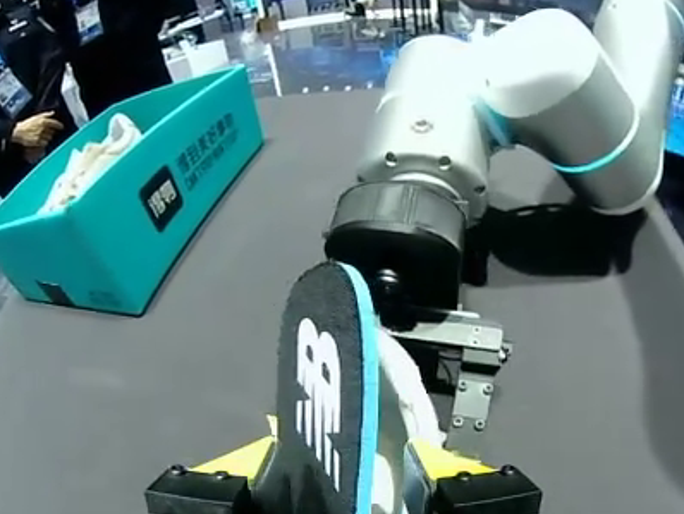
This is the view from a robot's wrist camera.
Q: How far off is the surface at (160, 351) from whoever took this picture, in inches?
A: 12
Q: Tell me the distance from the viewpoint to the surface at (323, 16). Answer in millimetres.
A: 4352
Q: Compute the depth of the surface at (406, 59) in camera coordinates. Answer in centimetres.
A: 29
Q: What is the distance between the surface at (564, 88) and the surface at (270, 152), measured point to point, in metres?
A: 0.45
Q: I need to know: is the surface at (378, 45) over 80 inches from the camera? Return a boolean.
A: true
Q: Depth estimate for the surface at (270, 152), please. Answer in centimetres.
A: 56
